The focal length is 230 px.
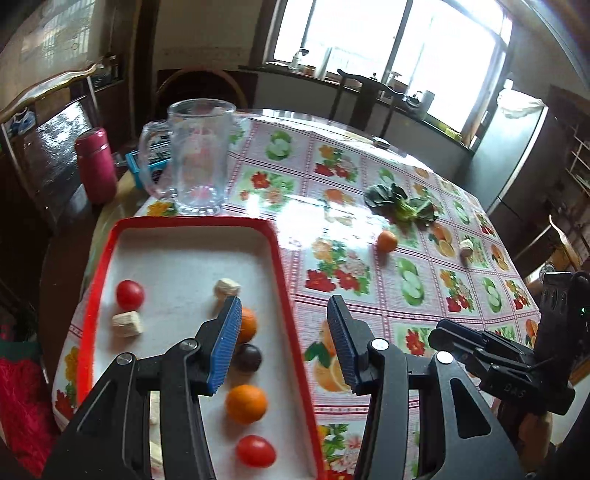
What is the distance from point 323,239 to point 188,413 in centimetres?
29.9

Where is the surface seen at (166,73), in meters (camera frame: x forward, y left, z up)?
(1.185, 0.876, 1.265)

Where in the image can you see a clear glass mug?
(197, 158)

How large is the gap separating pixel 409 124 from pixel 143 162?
1.684 m

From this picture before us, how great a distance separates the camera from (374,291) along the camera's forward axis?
28.4 centimetres

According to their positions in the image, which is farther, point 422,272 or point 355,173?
point 355,173

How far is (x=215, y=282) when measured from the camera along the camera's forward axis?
0.243 metres

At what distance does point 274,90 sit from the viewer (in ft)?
4.284

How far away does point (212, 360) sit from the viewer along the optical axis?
0.233ft

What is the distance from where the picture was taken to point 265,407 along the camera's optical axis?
0.486ft

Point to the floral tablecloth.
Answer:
[368, 206]

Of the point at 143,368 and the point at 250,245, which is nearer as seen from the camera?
the point at 143,368

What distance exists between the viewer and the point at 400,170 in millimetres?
489

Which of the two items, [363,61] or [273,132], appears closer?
[273,132]

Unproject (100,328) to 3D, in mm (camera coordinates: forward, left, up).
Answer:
(166, 189, -88)

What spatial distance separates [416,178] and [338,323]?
0.545 m

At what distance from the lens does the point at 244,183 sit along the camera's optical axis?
0.375 metres

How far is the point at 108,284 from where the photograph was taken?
0.653ft

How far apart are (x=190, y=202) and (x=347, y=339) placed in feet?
0.904
